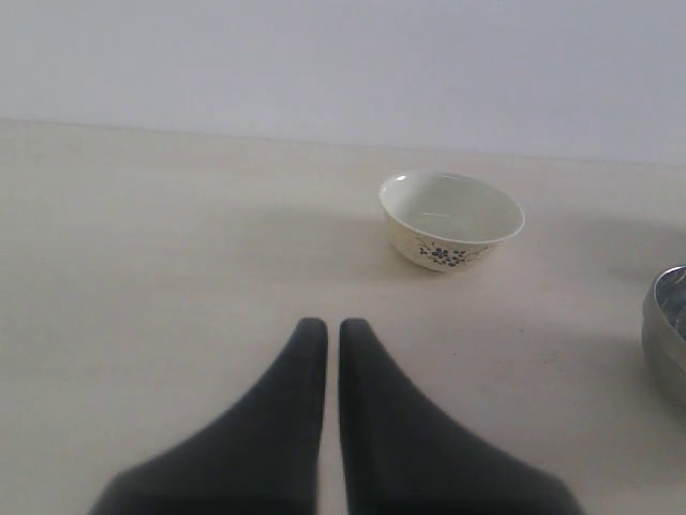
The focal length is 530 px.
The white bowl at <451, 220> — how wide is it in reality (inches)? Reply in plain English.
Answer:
The white bowl at <451, 220> is approximately 4.5 in in width.
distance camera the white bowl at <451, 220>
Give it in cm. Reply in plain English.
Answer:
The white bowl at <451, 220> appears at a camera distance of 51.8 cm.
